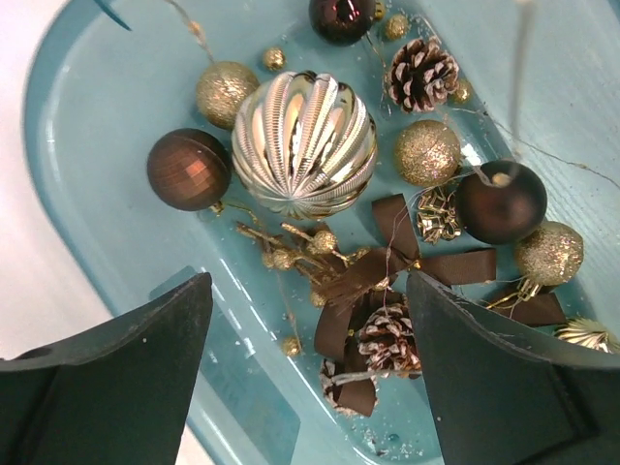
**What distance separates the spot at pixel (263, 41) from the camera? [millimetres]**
Roughly 223 millimetres.

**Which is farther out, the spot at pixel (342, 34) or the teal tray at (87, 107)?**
The spot at pixel (342, 34) is the more distant one.

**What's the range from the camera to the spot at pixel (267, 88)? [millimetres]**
179 millimetres from the camera.

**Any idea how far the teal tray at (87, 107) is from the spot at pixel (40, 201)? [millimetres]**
It comes to 49 millimetres.

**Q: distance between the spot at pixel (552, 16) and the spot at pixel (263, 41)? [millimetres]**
About 173 millimetres, straight-line.

